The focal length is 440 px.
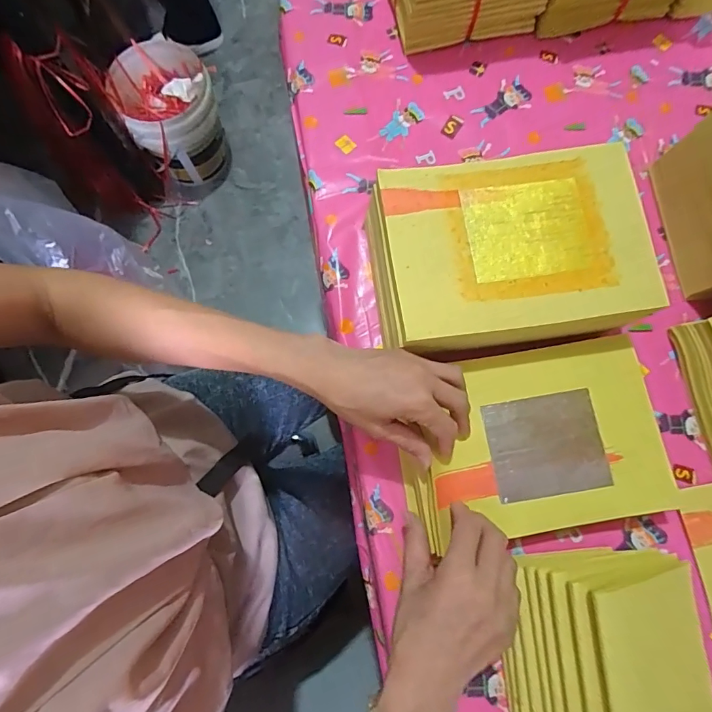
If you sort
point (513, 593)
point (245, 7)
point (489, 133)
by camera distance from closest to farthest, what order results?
point (513, 593) < point (489, 133) < point (245, 7)

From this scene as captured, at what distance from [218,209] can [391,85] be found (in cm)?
93.0

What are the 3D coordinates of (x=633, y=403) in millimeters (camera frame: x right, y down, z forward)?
(259, 44, 413)

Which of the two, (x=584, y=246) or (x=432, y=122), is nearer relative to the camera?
(x=584, y=246)

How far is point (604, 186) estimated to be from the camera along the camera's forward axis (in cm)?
39.8

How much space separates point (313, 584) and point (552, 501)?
29.8cm

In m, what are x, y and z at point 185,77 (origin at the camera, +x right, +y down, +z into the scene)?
(-0.439, -0.718, 1.140)

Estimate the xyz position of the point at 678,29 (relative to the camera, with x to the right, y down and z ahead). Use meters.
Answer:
(0.393, -0.397, 0.539)

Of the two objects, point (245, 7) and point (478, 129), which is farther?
point (245, 7)

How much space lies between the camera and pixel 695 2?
1.717ft

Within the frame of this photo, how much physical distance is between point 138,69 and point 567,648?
4.748ft

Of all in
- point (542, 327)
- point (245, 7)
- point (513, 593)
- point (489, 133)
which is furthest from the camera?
point (245, 7)

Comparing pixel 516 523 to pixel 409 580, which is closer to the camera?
pixel 409 580

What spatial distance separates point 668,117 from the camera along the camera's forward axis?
0.514m

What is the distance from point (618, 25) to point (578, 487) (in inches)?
21.65

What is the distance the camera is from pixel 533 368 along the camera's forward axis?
1.378ft

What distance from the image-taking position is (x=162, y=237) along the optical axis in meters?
1.295

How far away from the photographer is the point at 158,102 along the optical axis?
1150 mm

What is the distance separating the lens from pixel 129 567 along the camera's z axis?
0.231 m

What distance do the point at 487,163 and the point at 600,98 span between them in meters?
0.238

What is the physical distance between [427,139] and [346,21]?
0.184 metres

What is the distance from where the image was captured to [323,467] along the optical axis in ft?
2.021

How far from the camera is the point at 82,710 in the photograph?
0.607ft
